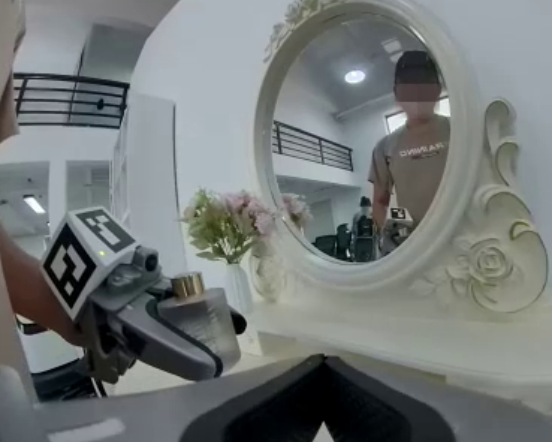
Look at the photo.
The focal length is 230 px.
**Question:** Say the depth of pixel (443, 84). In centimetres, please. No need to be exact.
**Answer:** Approximately 27 cm

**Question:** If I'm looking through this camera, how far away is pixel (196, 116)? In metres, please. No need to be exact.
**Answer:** Approximately 1.00 m

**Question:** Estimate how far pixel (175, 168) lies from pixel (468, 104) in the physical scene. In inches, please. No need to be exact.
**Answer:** Approximately 50 in

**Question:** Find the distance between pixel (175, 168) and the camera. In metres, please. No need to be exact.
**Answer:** Approximately 1.22 m

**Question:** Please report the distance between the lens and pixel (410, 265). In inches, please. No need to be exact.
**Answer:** Approximately 12 in

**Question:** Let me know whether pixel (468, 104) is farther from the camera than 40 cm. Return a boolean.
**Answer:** False

